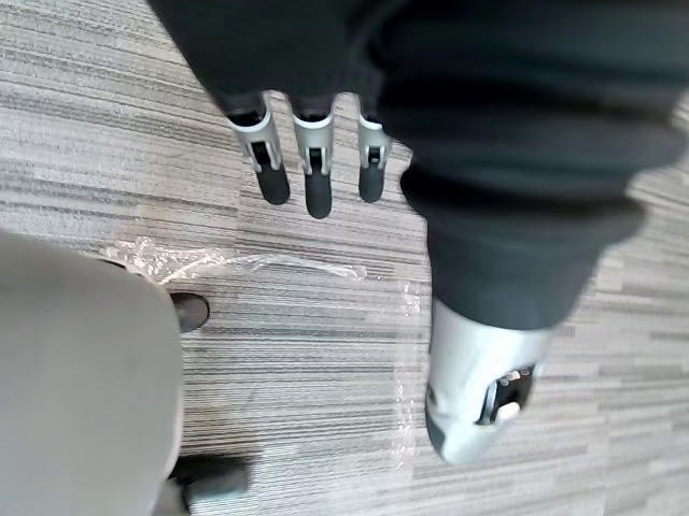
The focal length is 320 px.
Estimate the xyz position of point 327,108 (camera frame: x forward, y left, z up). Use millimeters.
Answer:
(134, 11, 65)

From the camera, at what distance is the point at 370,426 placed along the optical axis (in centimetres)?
63.1

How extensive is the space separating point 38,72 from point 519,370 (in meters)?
0.693

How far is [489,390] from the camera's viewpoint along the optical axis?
0.267 ft

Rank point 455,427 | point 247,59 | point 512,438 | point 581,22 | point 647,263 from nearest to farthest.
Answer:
point 581,22 < point 247,59 < point 455,427 < point 512,438 < point 647,263

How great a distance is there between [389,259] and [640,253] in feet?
2.744

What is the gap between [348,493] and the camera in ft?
1.998

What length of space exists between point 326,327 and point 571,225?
22.47 inches

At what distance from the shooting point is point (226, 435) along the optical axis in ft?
1.769

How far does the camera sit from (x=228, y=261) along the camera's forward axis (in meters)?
0.546

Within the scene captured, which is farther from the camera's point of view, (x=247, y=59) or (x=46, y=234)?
(x=46, y=234)

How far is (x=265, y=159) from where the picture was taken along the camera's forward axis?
160 mm

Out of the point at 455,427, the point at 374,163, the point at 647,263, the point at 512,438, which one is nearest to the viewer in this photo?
the point at 455,427

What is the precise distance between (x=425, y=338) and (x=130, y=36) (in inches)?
28.78

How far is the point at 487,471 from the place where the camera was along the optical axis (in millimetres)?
730

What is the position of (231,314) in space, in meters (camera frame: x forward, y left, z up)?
(0.546, 0.206, -0.080)

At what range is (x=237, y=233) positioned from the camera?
1.810 feet

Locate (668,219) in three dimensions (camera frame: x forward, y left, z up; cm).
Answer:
(103.4, -99.0, 14.8)

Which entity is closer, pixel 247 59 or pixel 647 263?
pixel 247 59

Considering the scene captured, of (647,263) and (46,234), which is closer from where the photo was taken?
(46,234)

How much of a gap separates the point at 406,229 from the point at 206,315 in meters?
0.408

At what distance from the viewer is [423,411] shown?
67.4 cm

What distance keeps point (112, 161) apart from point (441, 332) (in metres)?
0.588
